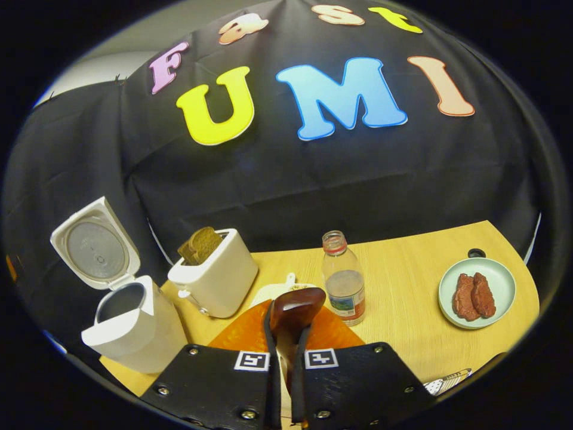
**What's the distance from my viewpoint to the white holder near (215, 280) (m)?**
In camera coordinates, the white holder near (215, 280) has a depth of 0.359m.

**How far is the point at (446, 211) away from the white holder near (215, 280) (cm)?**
The estimated distance from the white holder near (215, 280) to the point at (446, 211) is 73.9cm.

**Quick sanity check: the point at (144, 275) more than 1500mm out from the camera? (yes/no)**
no

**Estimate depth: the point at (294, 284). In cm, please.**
From the lens, the point at (294, 284) is about 45.5cm away.

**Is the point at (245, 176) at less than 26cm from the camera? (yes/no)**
no

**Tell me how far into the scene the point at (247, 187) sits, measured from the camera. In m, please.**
In this image, the depth of the point at (247, 187) is roughly 0.656m.

